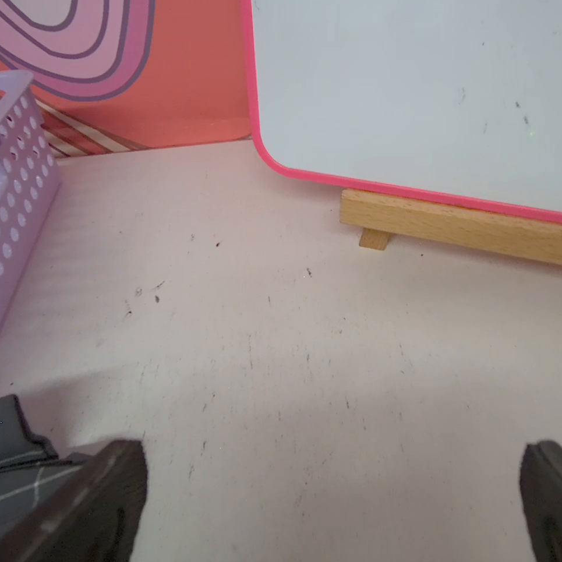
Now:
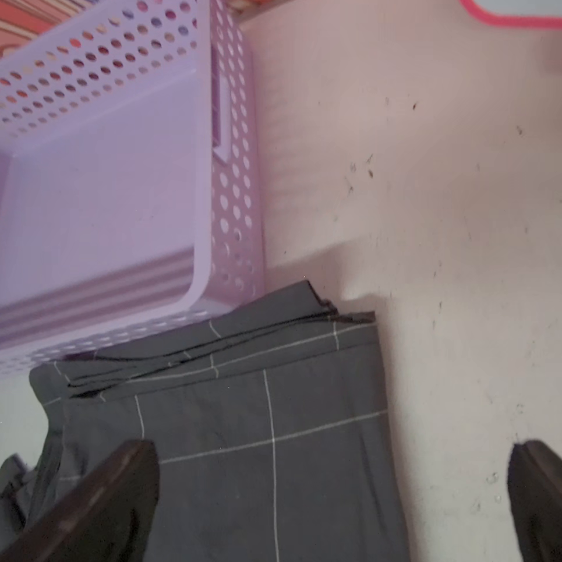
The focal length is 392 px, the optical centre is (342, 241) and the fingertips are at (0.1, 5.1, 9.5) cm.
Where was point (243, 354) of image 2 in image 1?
out of view
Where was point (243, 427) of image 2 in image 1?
out of view
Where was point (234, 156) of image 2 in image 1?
out of view
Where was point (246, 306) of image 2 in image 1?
out of view
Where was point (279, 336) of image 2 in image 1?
out of view
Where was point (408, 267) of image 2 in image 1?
[175, 398]
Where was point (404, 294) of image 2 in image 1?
[161, 433]
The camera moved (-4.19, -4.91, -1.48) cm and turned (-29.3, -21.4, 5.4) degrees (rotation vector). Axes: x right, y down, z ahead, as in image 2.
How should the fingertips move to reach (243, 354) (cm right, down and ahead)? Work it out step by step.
In image 1: out of view, so can't triangulate
Depth ≈ 24.8 cm
Right of the camera ≈ -6.3 cm
Down from the camera ≈ 6.7 cm
Offset = (right, down, depth) − fingertips = (-6.3, 6.7, 24.8) − (0.1, 5.1, 9.5) = (-6.4, 1.6, 15.3) cm
Between the fingers? no
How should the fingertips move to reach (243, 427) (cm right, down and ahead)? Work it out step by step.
In image 1: out of view, so can't triangulate
Depth ≈ 24.1 cm
Right of the camera ≈ -6.1 cm
Down from the camera ≈ 10.7 cm
Offset = (right, down, depth) − fingertips = (-6.1, 10.7, 24.1) − (0.1, 5.1, 9.5) = (-6.2, 5.6, 14.6) cm
Between the fingers? no
